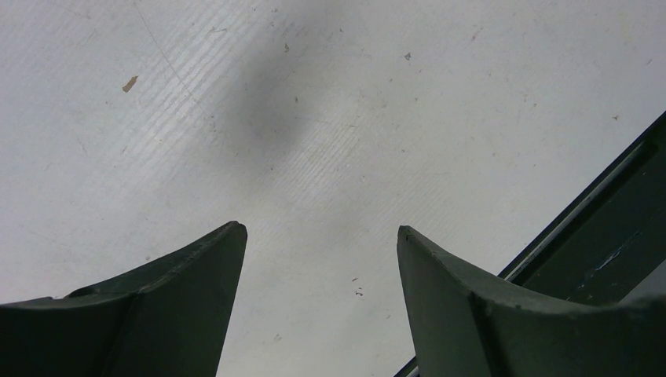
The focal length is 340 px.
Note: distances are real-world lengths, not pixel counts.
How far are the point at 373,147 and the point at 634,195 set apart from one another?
29.1 centimetres

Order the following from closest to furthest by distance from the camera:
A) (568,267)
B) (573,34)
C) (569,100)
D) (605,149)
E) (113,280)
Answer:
1. (113,280)
2. (573,34)
3. (569,100)
4. (605,149)
5. (568,267)

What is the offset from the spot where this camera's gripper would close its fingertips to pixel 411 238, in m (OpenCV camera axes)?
(0.034, 0.000, -0.026)

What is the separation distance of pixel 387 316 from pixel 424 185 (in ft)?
0.439

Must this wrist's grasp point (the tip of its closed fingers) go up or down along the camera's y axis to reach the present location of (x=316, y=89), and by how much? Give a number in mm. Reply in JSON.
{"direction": "up", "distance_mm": 89}

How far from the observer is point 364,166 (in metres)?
0.266

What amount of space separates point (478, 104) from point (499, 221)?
115mm

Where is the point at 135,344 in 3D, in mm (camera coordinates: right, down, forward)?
(-40, 31, 68)

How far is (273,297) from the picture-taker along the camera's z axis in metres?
0.289

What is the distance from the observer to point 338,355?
32.9cm

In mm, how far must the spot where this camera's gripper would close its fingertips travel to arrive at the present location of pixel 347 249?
144

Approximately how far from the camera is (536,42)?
261 mm

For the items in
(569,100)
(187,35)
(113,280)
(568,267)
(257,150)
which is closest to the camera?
(113,280)

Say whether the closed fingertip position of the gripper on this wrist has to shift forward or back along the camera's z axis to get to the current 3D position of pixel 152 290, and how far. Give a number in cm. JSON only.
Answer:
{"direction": "back", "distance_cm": 7.4}

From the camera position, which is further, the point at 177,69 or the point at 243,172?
the point at 243,172

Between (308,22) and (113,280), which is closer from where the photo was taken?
(113,280)

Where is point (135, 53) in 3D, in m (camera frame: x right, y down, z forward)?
(-0.119, -0.085, 0.205)

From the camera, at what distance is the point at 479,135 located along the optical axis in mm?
279

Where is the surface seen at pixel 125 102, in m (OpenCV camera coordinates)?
(-0.130, -0.057, 0.213)

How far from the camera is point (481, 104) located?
0.883 feet

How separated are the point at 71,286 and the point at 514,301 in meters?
0.294

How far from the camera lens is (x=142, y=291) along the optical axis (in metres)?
0.073

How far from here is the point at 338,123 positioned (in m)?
0.249

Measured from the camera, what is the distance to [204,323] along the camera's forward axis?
0.104 metres

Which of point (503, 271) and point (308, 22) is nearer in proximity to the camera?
point (308, 22)

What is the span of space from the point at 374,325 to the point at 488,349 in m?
0.282

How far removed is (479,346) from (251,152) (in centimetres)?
20.5
